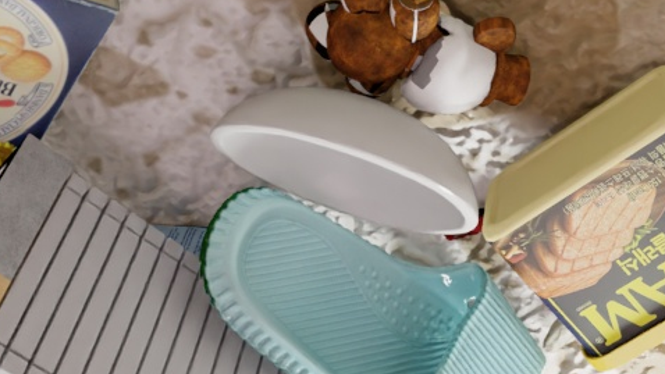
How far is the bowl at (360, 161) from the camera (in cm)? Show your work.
Endpoints: (219, 119), (478, 208)
True span ≈ 14.7 cm
Span in pixels = √((478 - 219)² + (208 - 119)²) = 274 px
Focal length ≈ 1280 px
Depth = focal length × true span / span in pixels = 1280 × 14.7 / 274 = 68.7 cm
